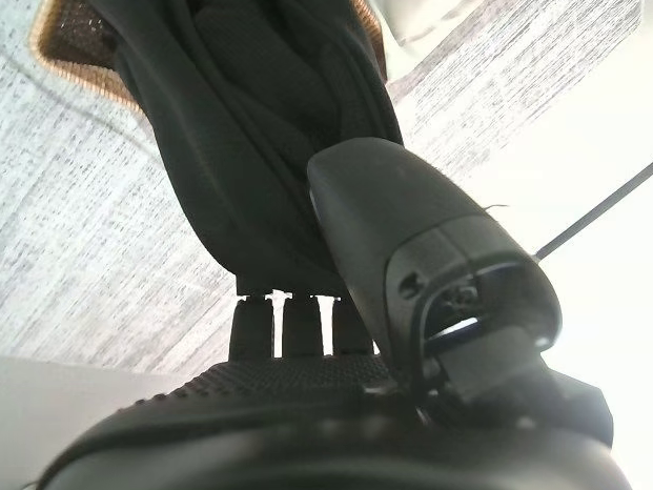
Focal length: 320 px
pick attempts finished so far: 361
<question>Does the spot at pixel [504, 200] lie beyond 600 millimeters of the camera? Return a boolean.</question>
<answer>true</answer>
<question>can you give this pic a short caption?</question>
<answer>gripper with black cloth by a basket</answer>
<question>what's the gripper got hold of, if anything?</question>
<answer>it looks like it's holding a piece of black cloth.</answer>
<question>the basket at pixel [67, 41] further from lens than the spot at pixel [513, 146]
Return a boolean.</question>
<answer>false</answer>
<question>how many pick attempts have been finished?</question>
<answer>361 pick attempts</answer>
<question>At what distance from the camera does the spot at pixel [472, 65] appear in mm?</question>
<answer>1006 millimeters</answer>
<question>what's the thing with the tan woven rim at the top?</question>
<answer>it looks like a woven basket.</answer>
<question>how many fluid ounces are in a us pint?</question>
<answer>16 fluid ounces</answer>
